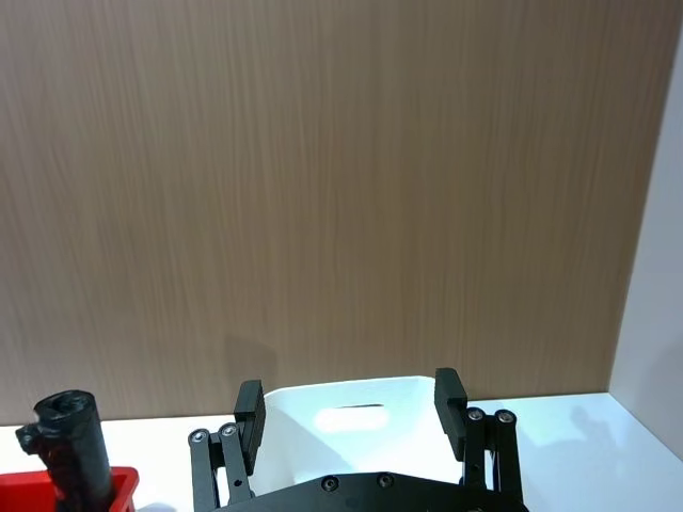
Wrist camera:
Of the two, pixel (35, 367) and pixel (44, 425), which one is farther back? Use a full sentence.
Comparing pixel (44, 425) and pixel (35, 367), the more distant object is pixel (35, 367).
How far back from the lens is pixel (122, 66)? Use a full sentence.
In this image, the depth of pixel (122, 66) is roughly 43.0 centimeters.
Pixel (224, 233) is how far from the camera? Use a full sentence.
The camera depth at pixel (224, 233) is 49.0 centimeters.
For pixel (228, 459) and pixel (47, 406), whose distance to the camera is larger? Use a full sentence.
Between pixel (228, 459) and pixel (47, 406), the object deeper in the scene is pixel (47, 406).
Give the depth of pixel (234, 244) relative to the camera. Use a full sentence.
Measured from the camera, pixel (234, 244) is 49.5 centimeters away.
